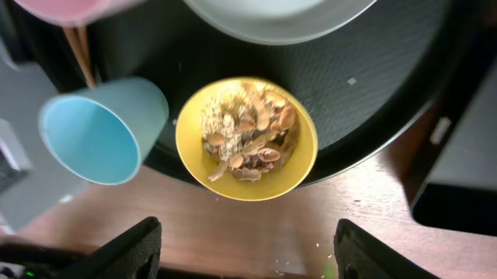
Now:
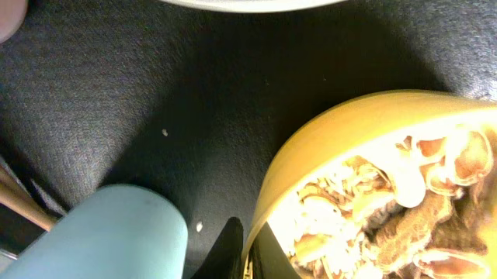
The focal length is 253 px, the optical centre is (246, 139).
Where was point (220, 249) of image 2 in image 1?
on the gripper
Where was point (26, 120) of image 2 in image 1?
[117, 45]
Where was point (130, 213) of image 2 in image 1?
[159, 101]
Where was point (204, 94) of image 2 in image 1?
[208, 56]
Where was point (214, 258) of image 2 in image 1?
on the gripper
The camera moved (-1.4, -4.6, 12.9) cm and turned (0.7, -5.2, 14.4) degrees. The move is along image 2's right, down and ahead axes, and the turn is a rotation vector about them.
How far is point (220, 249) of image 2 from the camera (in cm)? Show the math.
Same point in image 1: it moves with the camera, so can't triangulate
Depth by eye: about 6.8 cm
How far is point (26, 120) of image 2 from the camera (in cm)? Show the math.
Same point in image 1: (117, 45)
Lens distortion: small
With the camera's turn undone = (117, 45) rotated by (-0.7, 5.2, -14.4) degrees = (127, 83)
Parallax in x = 127 - 26 = 101 px
Pixels from centre = 127 - 246 = -119 px
Depth = (focal length * move right - pixels from centre * move ahead) / parallax = (253 * (-1.4) - (-119) * 12.9) / 101 = (-354.2 - (-1535.1)) / 101 = 1180.9 / 101 = 11.7 cm
